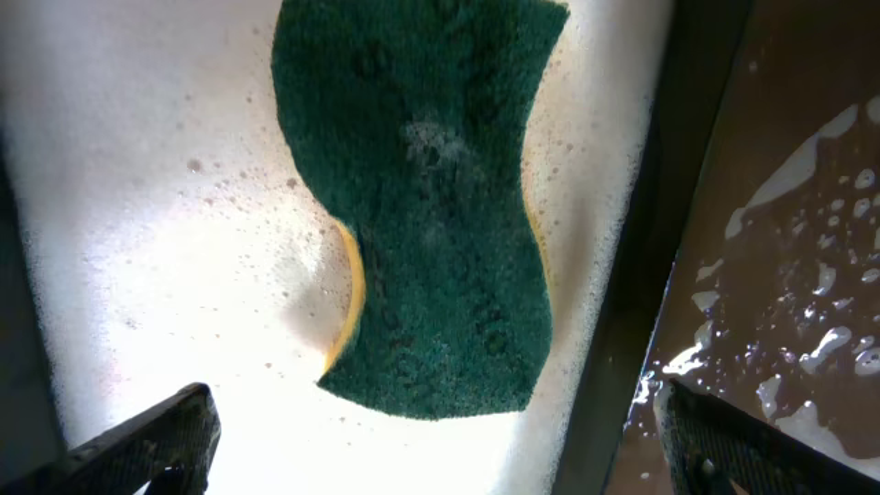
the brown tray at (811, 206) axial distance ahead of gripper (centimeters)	7.4
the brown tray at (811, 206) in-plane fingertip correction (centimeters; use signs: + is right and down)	(+12.9, -1.8)
